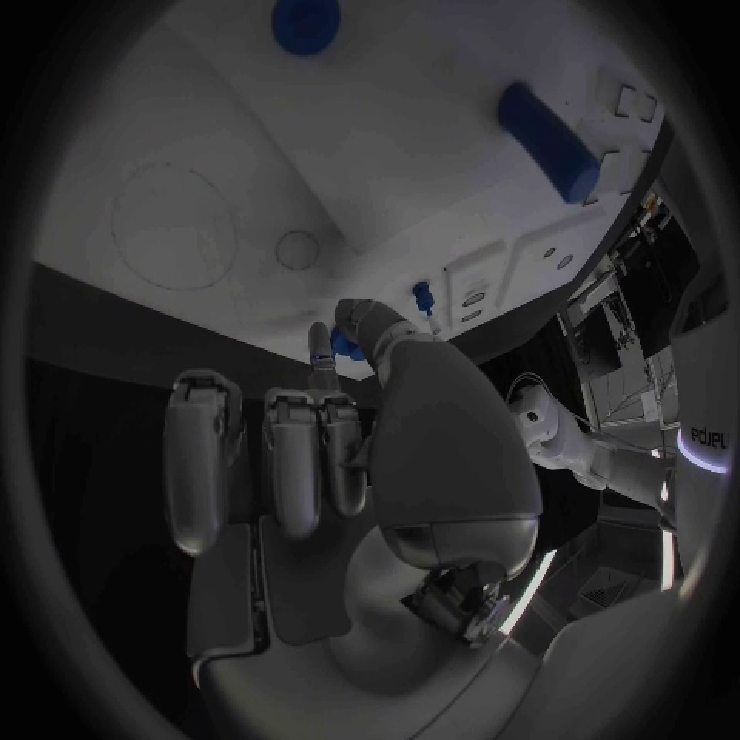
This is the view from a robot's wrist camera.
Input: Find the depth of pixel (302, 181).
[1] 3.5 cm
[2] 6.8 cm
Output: 2
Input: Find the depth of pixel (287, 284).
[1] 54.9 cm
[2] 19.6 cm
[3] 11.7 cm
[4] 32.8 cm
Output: 3
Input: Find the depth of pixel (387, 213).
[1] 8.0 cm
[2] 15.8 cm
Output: 1
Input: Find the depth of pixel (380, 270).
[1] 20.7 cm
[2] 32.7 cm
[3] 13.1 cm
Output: 3
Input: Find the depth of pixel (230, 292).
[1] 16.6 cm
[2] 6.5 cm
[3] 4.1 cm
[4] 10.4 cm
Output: 4
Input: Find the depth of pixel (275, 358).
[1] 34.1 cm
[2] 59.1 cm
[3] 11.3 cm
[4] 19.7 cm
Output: 4
